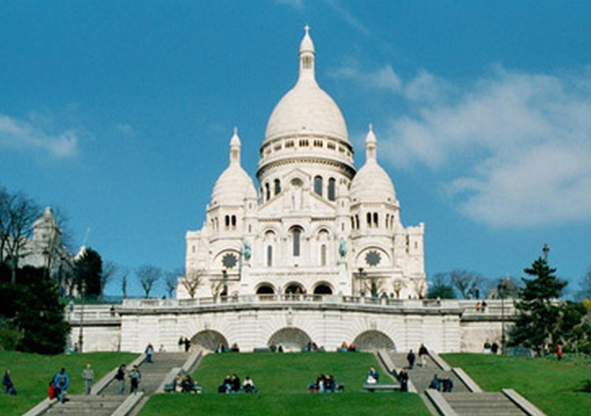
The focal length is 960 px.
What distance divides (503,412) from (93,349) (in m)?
40.0

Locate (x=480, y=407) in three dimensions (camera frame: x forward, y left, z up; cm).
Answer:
(3588, -693, -746)

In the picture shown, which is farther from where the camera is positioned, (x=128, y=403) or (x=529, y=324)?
(x=529, y=324)

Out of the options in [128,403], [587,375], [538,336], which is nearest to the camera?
[128,403]

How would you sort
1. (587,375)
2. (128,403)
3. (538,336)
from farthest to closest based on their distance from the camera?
(538,336) → (587,375) → (128,403)

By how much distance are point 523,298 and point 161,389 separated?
3421 cm

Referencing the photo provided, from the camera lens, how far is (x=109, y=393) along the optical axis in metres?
41.2

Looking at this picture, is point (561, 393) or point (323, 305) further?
point (323, 305)

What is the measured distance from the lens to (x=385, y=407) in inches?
1384

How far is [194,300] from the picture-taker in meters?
65.5

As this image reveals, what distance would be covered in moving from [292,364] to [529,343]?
67.8ft

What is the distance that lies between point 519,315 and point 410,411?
3464 centimetres

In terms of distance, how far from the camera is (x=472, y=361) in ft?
165

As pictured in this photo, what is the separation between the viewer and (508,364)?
4816 centimetres

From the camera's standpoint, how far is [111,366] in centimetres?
4931

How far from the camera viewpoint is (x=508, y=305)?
72125 millimetres

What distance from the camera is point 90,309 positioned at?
70500mm

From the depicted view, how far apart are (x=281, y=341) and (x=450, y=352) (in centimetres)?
1163

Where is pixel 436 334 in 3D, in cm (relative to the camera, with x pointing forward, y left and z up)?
(6544, -964, -862)

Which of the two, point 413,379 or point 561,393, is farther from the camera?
point 413,379

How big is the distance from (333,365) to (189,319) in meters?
18.6

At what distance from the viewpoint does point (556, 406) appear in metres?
35.4

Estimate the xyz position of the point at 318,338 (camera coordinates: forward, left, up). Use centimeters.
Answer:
(6297, -149, -856)
